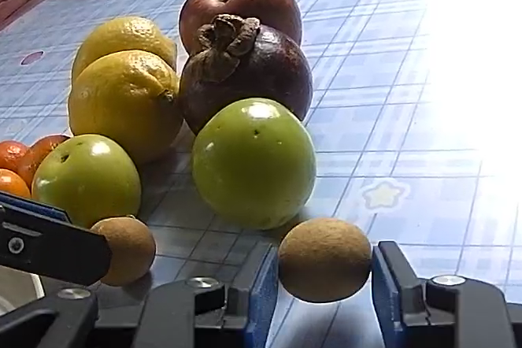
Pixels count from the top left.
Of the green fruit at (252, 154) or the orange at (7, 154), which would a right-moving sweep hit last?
the green fruit

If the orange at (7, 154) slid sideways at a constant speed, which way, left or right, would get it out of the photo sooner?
left

